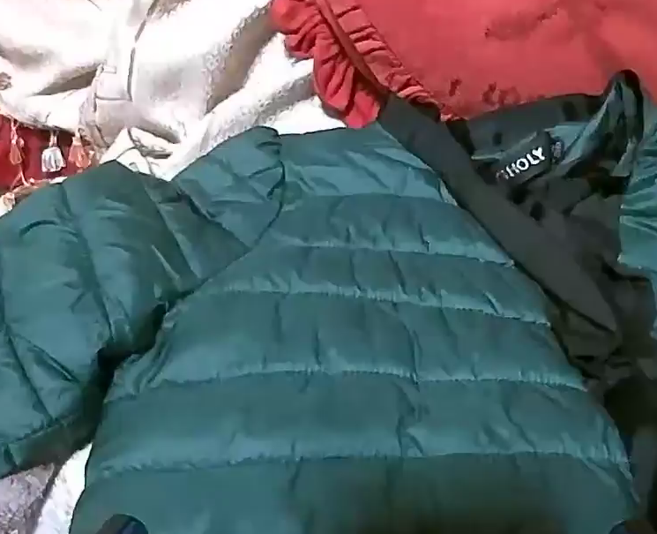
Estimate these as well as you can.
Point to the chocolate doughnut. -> chocolate doughnut not visible
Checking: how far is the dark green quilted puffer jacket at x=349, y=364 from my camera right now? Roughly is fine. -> approximately 9 in
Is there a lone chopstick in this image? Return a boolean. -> false
